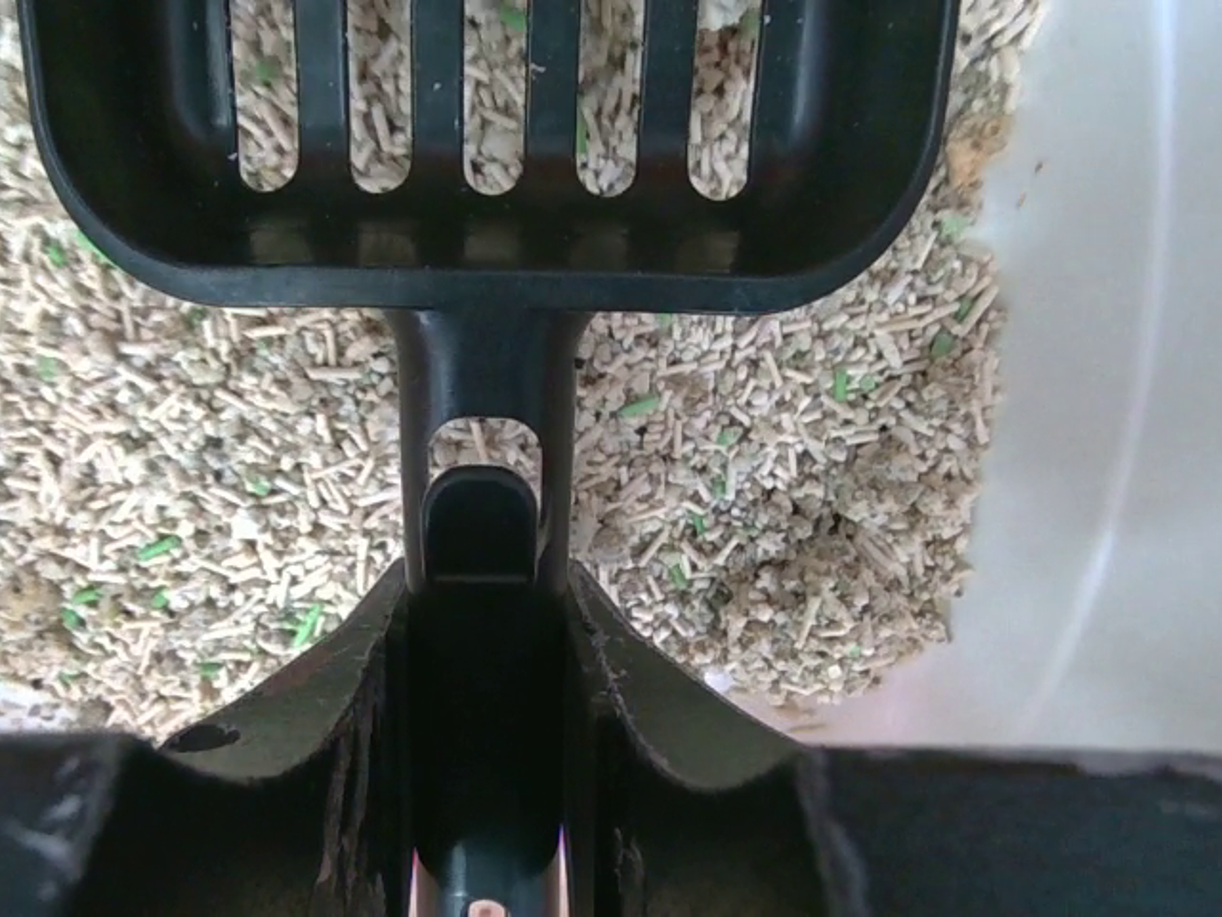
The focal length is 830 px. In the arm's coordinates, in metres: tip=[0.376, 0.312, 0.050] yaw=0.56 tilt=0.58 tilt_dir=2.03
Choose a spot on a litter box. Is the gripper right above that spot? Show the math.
Litter box: pixel (1142, 606)
Spot straight below the gripper: (494, 577)
Gap right in the image ≈ 0.103 m
Gap up in the image ≈ 0.004 m
Image right, in the arm's axes = (cos(yaw), sin(yaw)) = (cos(0.56), sin(0.56)) = (0.847, 0.531)
Image up, in the arm's axes = (-sin(yaw), cos(yaw)) = (-0.531, 0.847)
Move = gap right × image right + gap up × image up = 0.103 × (0.847, 0.531) + 0.004 × (-0.531, 0.847) = (0.085, 0.058) m
Target = tip + move = (0.376, 0.312) + (0.085, 0.058) = (0.461, 0.370) m
Length of the move = √(0.085² + 0.058²) = 0.103 m
Lined up (within 0.02 m)? 0.103 ≥ 0.02, so no
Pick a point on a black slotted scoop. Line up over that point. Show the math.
Black slotted scoop: pixel (489, 272)
Spot straight below the gripper: (494, 577)
Gap right in the image ≈ -0.003 m
Gap up in the image ≈ 0.056 m
Image right, in the arm's axes = (cos(yaw), sin(yaw)) = (cos(0.56), sin(0.56)) = (0.847, 0.531)
Image up, in the arm's axes = (-sin(yaw), cos(yaw)) = (-0.531, 0.847)
Move = gap right × image right + gap up × image up = -0.003 × (0.847, 0.531) + 0.056 × (-0.531, 0.847) = (-0.032, 0.046) m
Target = tip + move = (0.376, 0.312) + (-0.032, 0.046) = (0.344, 0.358) m
Length of the move = √((-0.032)² + 0.046²) = 0.056 m
Lined up already (within 0.02 m)? 0.056 ≥ 0.02, so no
